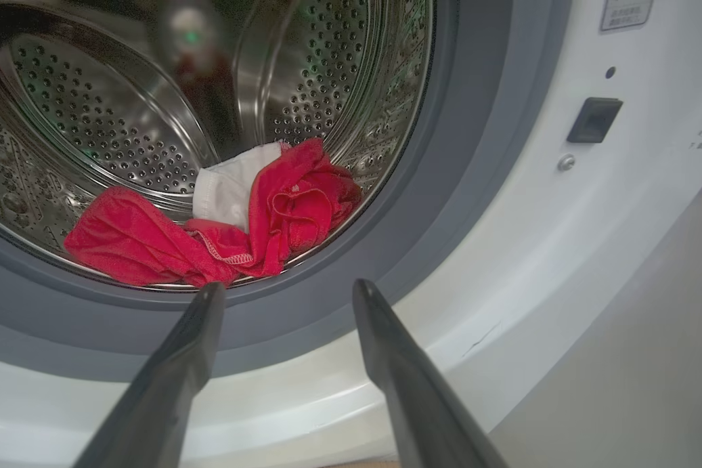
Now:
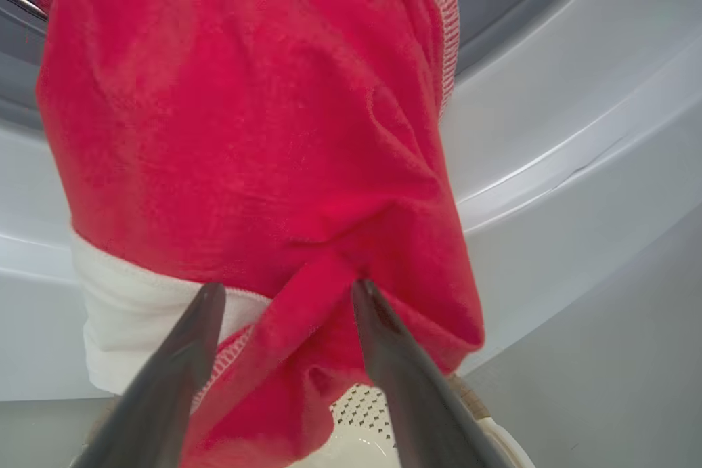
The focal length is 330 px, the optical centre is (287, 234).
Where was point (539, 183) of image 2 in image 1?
[459, 352]
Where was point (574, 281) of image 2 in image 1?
[519, 391]
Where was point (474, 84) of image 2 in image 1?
[398, 309]
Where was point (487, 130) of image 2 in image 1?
[415, 326]
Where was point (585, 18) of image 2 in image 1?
[458, 270]
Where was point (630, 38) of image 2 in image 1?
[492, 272]
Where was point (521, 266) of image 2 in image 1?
[470, 393]
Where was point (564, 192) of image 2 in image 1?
[479, 354]
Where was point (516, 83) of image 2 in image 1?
[425, 303]
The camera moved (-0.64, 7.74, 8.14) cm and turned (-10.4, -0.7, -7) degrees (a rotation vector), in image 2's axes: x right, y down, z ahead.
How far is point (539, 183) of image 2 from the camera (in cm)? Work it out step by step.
In image 1: (459, 352)
Lens distortion: small
With the camera's turn undone = (459, 352) rotated by (10.4, 0.7, 7) degrees = (444, 308)
Disparity in y = 308 - 183 = 125 px
Pixels from centre = 308 - 234 = 74 px
Depth = (focal length * move down - pixels from centre * move ahead) / disparity = (330 * 7.74 - 74 * 8.14) / 125 = (2554.2 - 602.36) / 125 = 1951.84 / 125 = 15.6 cm
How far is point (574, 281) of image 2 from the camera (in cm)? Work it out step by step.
In image 1: (519, 391)
Lens distortion: too large to triangulate
Depth by eye ~ 22.3 cm
